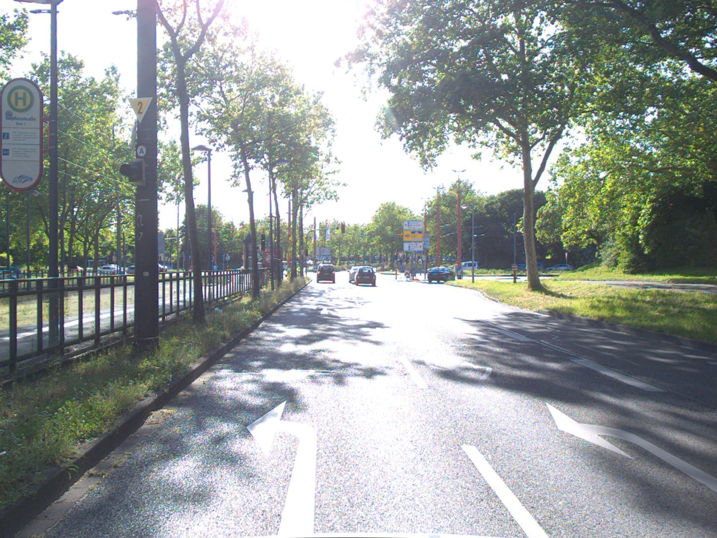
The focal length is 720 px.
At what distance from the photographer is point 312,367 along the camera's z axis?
1104 cm

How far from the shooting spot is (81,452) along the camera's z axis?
5335 millimetres

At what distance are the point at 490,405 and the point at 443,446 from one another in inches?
83.2

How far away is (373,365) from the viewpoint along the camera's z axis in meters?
11.4

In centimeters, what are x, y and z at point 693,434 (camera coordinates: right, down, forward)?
(318, 150, 695)

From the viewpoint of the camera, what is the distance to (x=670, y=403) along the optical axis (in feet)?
28.0

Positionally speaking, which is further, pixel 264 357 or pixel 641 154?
pixel 641 154

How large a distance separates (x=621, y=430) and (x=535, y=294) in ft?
85.8

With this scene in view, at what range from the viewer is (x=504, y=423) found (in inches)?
290

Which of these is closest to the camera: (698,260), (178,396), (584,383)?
(178,396)

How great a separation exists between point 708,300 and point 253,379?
16.6 m

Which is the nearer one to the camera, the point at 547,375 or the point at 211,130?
the point at 547,375

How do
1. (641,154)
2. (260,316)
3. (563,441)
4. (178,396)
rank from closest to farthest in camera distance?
(563,441) → (178,396) → (260,316) → (641,154)

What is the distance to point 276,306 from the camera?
24292 mm

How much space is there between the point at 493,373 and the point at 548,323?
10.2 m

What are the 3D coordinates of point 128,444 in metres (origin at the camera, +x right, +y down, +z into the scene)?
(-1.98, 1.45, 6.22)

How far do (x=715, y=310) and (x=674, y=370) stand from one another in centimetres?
850

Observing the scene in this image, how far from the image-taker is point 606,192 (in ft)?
144

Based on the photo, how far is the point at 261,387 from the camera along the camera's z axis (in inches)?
361

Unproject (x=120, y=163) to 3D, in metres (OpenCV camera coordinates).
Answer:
(-17.61, -7.43, 53.08)

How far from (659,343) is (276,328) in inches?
341

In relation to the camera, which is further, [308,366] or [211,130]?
[211,130]

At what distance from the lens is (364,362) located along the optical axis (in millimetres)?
11693
